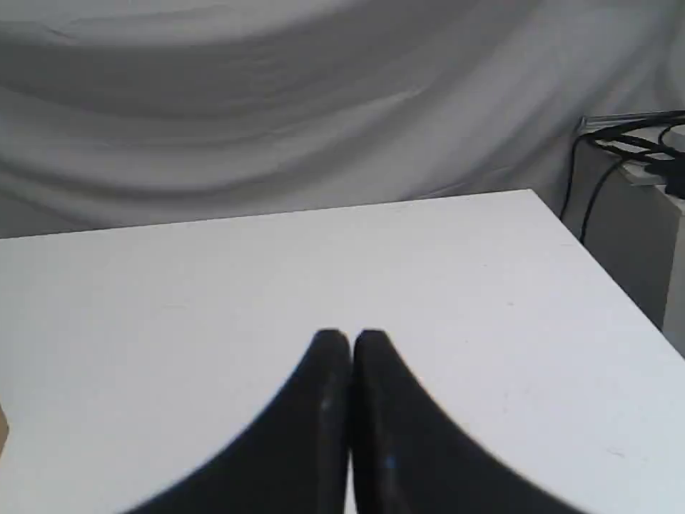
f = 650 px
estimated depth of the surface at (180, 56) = 1.100 metres.
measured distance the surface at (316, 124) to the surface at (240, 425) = 0.852 metres.
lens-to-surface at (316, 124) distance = 1.210 metres.
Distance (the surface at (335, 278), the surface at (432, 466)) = 0.523 metres.
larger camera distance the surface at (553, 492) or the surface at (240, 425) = The surface at (240, 425).
